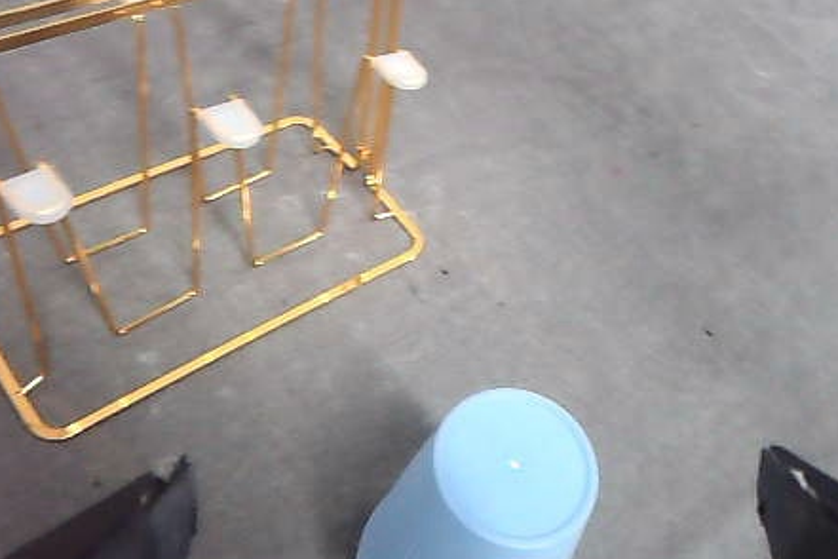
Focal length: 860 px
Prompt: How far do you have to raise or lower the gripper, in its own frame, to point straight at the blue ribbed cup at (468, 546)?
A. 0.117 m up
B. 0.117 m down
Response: B. 0.117 m down

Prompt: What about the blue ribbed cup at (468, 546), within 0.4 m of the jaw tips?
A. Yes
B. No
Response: A. Yes

